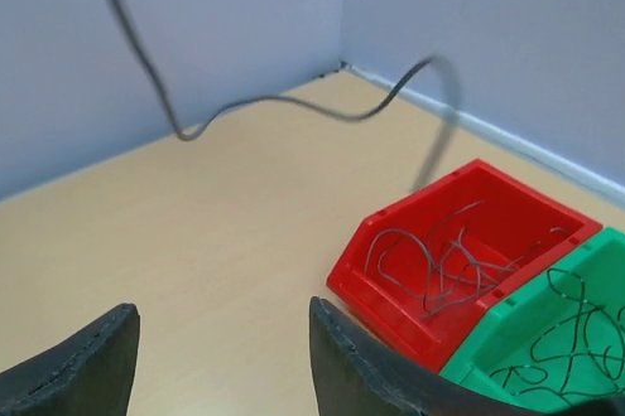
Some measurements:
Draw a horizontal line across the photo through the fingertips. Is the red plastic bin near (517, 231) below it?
no
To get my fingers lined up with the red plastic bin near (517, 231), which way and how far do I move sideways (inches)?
9.9 inches to the right
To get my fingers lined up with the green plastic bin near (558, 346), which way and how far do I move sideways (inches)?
10.1 inches to the right
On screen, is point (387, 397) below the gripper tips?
yes
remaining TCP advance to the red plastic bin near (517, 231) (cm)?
21.1 centimeters
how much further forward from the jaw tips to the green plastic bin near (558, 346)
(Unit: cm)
10.8 centimeters
